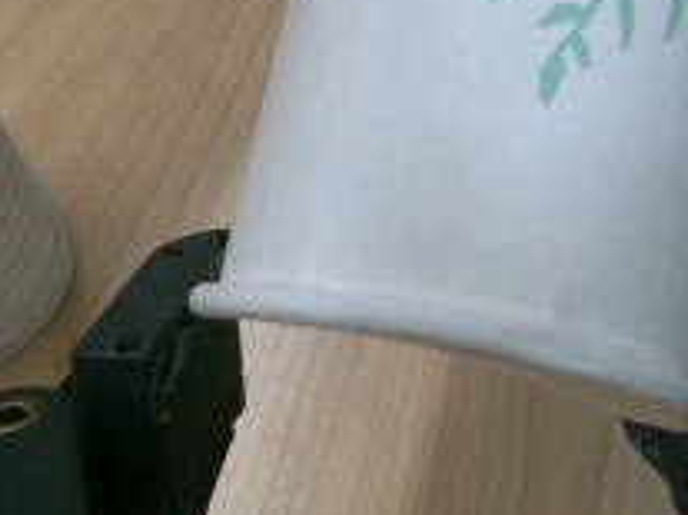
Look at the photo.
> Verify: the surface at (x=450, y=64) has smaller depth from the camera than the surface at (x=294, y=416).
Yes.
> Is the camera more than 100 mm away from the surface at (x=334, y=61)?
No.
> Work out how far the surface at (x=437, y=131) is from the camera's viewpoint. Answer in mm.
70 mm.
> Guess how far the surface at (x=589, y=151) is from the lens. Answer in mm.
69 mm.
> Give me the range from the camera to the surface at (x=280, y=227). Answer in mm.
75 mm.
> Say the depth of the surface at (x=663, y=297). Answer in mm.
71 mm.
